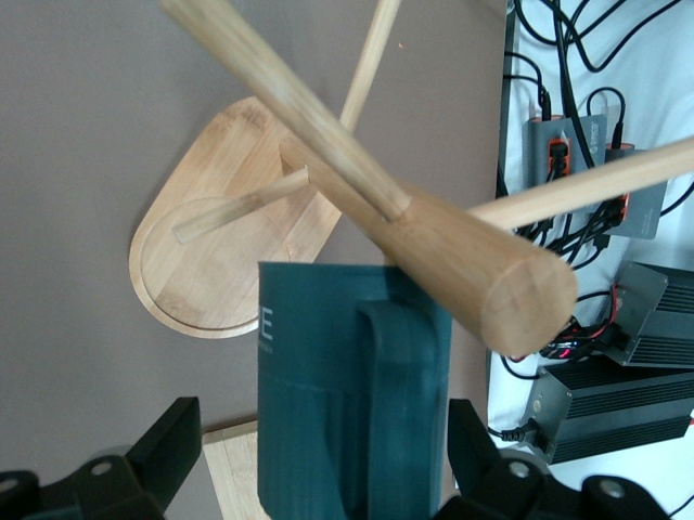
Work out which of the spot at pixel 370,421 and the spot at pixel 60,131 is closer to the camera.
1: the spot at pixel 370,421
2: the spot at pixel 60,131
1
Work out which of the spot at pixel 184,493 and the spot at pixel 26,125 is closer to the camera.
1: the spot at pixel 26,125
2: the spot at pixel 184,493
1
Work out which of the spot at pixel 269,177 and the spot at pixel 631,452 is closer to the camera.
1: the spot at pixel 631,452
2: the spot at pixel 269,177
2
From this vantage point, how far off is the spot at pixel 589,462?
1: 10.9 cm
2: 36.2 cm
3: 19.8 cm
4: 66.0 cm
4
How far would I have to move to get from the spot at pixel 269,177 to the spot at pixel 370,421 in a straight line?
1: 116.7 cm
2: 248.0 cm
3: 25.9 cm
4: 54.9 cm
3
